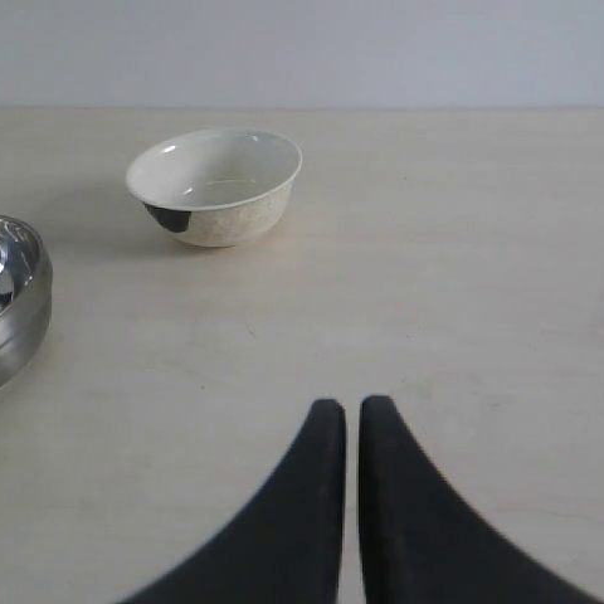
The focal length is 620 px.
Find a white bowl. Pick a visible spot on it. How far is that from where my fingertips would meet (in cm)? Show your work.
Where the fingertips would meet: at (351, 441), depth ≈ 12.0 cm
White bowl: at (214, 188), depth ≈ 50.2 cm
Ahead = object depth - fingertip depth = 50.2 - 12.0 = 38.2 cm
Right of the fingertips ≈ -11.3 cm
Down from the fingertips ≈ -10.4 cm
Straight-line distance = √(ahead² + right² + down²) = √(38.2² + (-11.3)² + (-10.4)²) = 41.2 cm
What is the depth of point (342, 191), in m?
0.523
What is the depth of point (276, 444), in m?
0.320
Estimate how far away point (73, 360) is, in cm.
37.7
